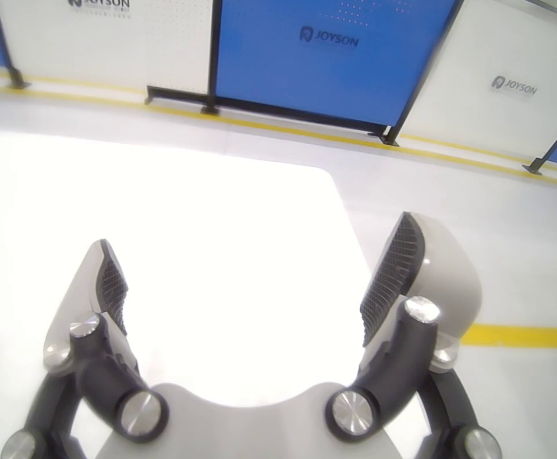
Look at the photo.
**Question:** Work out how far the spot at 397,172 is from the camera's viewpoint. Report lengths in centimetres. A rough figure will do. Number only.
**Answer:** 200

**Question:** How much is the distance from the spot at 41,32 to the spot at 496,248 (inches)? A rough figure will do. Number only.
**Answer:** 125

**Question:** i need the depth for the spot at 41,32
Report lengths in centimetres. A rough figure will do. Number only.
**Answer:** 165

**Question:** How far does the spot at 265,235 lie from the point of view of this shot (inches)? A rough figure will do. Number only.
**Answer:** 16

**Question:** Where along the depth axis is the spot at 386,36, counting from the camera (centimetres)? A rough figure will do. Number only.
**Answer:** 183

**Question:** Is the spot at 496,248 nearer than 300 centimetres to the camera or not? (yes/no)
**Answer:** yes

